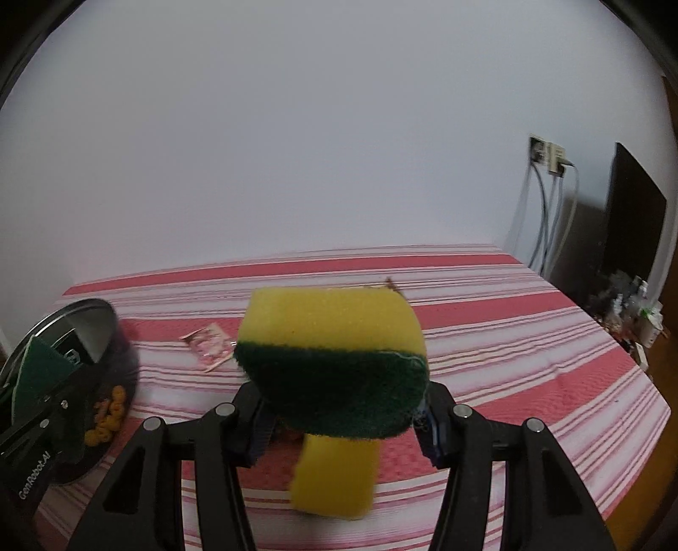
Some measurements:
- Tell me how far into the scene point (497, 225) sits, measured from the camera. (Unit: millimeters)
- 566 mm
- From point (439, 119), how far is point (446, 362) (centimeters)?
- 46.0 cm
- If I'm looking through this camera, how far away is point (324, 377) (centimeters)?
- 7.1 cm
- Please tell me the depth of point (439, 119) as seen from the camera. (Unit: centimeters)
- 41.6 cm
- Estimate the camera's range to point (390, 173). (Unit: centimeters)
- 47.6 cm
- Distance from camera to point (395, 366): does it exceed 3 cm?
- Yep
